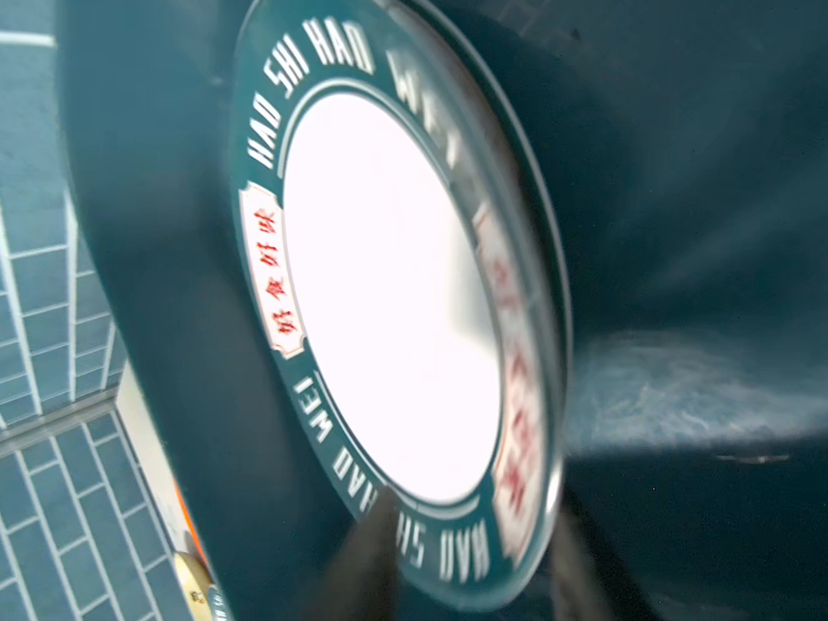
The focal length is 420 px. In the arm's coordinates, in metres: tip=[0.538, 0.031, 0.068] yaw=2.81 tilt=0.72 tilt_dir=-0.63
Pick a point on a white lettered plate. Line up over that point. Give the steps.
White lettered plate: at (392, 292)
Where the gripper would land: (501, 460)
Error right in the image ≈ -0.055 m
Error up in the image ≈ 0.025 m
Image right, in the arm's axes = (cos(yaw), sin(yaw)) = (cos(2.81), sin(2.81)) = (-0.946, 0.326)
Image up, in the arm's axes = (-sin(yaw), cos(yaw)) = (-0.326, -0.946)
Move = error right × image right + error up × image up = -0.055 × (-0.946, 0.326) + 0.025 × (-0.326, -0.946) = (0.044, -0.042) m
New position = tip + move = (0.538, 0.031) + (0.044, -0.042) = (0.582, -0.011) m
Length of the move = √(0.044² + (-0.042)²) = 0.061 m
Lined up already (within 0.02 m)? 0.061 ≥ 0.02, so no
